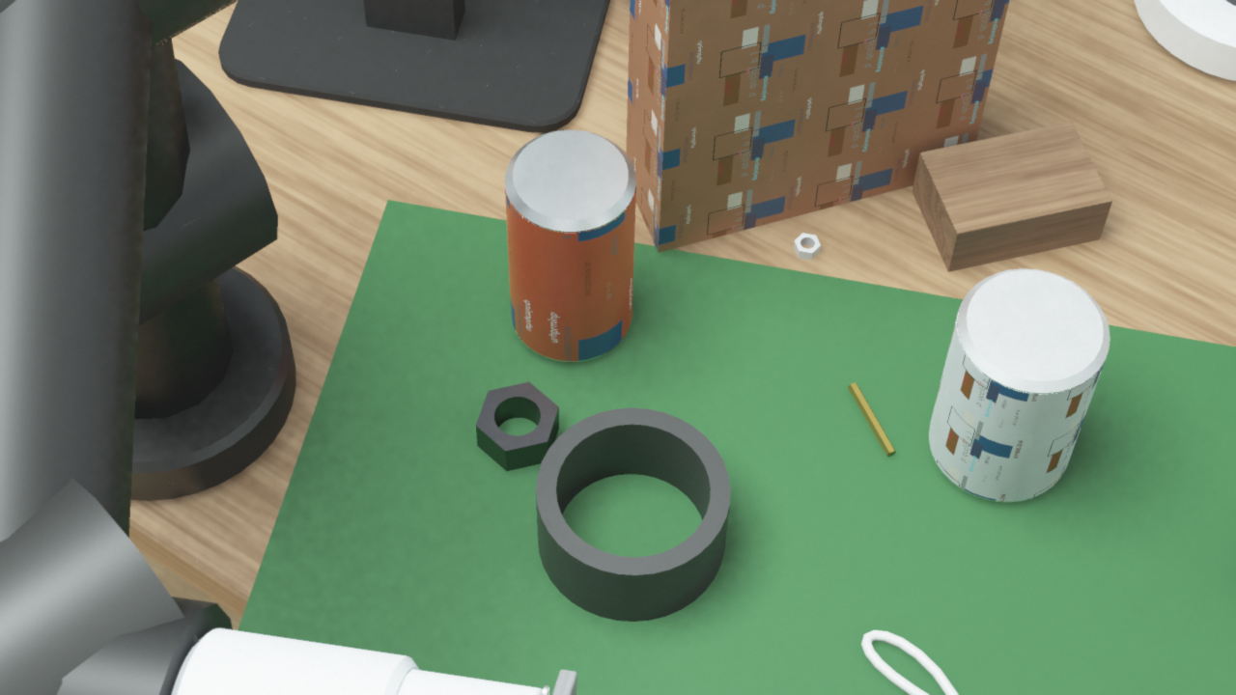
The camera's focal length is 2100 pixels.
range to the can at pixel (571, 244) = 1042 mm.
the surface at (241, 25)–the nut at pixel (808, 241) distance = 367 mm.
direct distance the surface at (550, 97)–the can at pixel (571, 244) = 210 mm.
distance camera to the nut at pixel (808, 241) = 1178 mm.
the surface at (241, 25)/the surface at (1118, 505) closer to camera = The surface at (1118, 505).
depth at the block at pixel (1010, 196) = 1157 mm.
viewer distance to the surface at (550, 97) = 1228 mm.
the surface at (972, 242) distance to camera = 1153 mm.
